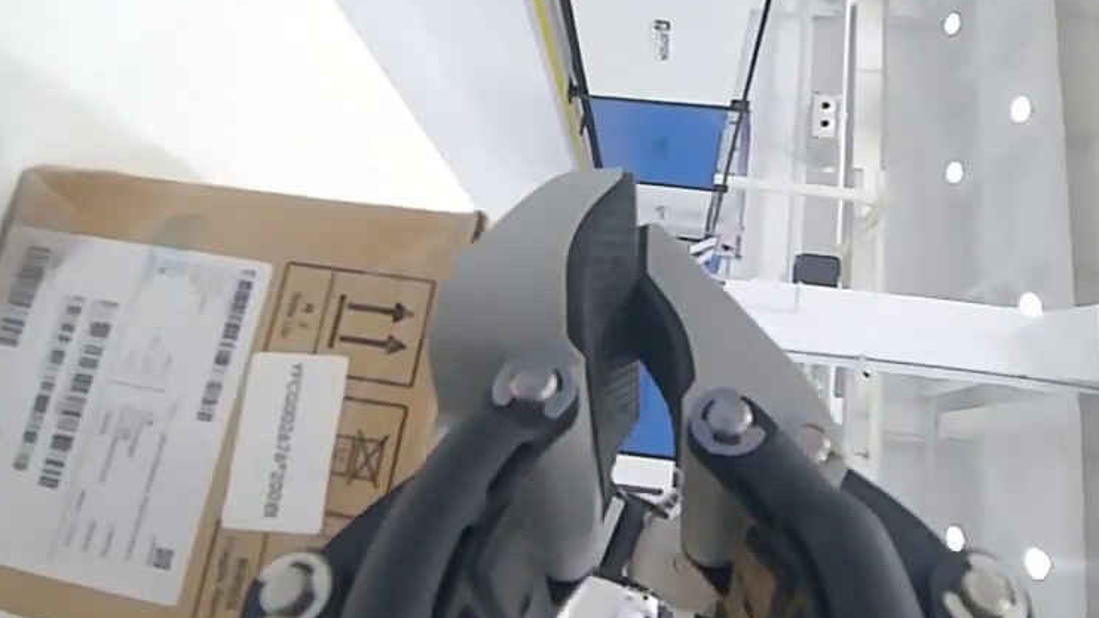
In this wrist photo, which way must the white printed label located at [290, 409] be shifted sideways to sit at the horizontal centre? right
Along the camera's axes, how far is it from the white printed label located at [290, 409] to the box located at [183, 381] in each of left/right, up/down and forward/back? Roughly is fine. left by 0.03 meters, up by 0.01 meters and forward by 0.00 meters
